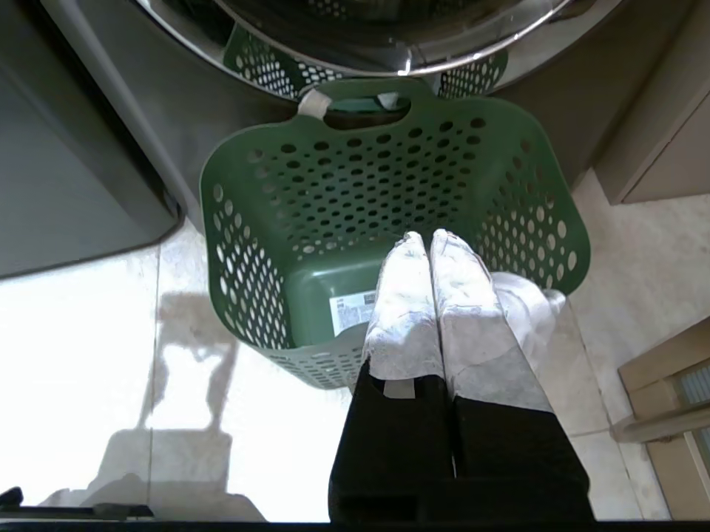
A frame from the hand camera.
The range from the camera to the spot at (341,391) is 72 centimetres.
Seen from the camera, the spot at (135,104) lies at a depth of 54 centimetres.
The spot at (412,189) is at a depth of 67 centimetres.
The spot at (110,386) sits 74 centimetres from the camera.
